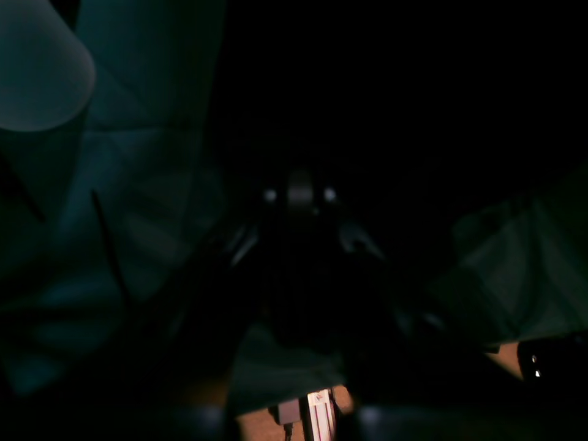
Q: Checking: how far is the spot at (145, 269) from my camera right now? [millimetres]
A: That's 225 millimetres.
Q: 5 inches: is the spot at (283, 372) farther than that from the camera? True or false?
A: true
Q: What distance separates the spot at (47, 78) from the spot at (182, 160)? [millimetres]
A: That's roughly 90 millimetres.
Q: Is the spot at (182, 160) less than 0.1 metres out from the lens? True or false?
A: false
